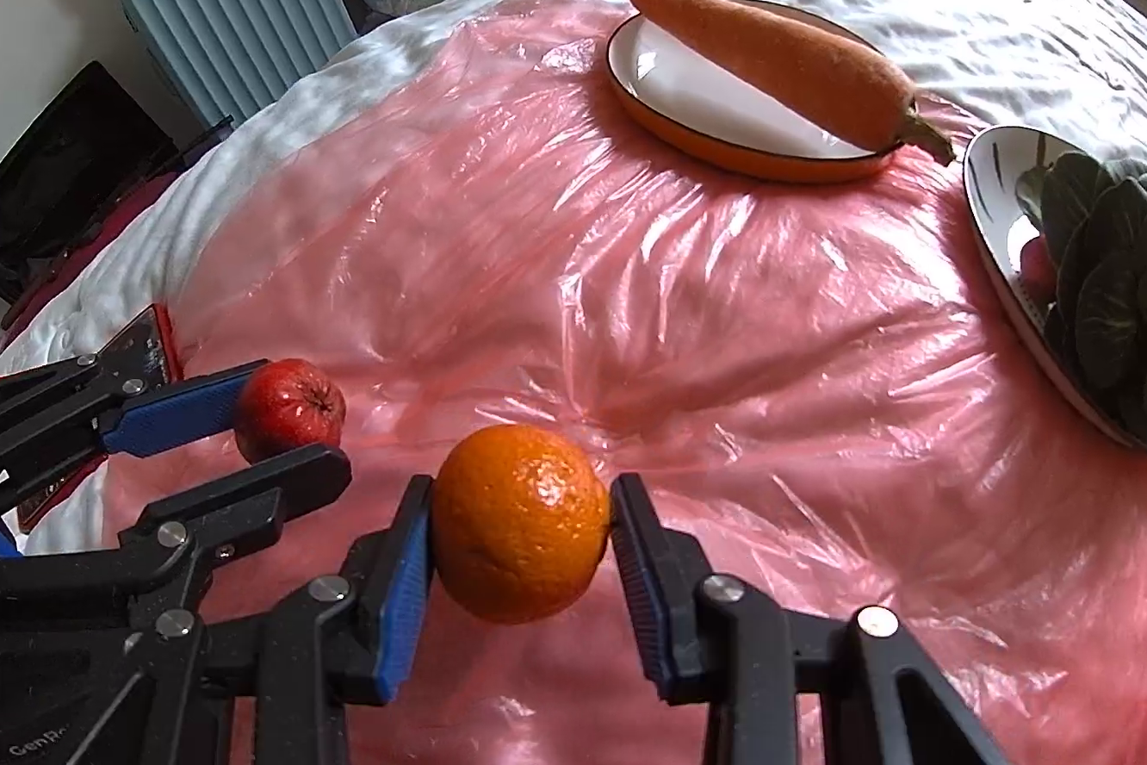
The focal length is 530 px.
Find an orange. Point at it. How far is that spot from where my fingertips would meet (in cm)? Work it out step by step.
Where the fingertips would meet: pixel (528, 496), depth ≈ 12.9 cm
Orange: pixel (518, 513), depth ≈ 9.7 cm
Ahead = object depth - fingertip depth = 9.7 - 12.9 = -3.2 cm
Right of the fingertips ≈ -0.2 cm
Down from the fingertips ≈ -0.6 cm
Straight-line distance = sqrt(ahead^2 + right^2 + down^2) = sqrt((-3.2)^2 + (-0.2)^2 + (-0.6)^2) = 3.3 cm
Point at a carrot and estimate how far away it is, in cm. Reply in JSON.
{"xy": [848, 89], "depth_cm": 18.4}
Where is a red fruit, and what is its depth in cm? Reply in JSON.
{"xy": [288, 404], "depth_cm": 12.5}
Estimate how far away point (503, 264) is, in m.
0.20
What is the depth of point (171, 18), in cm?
80.8
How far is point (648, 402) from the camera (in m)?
0.17
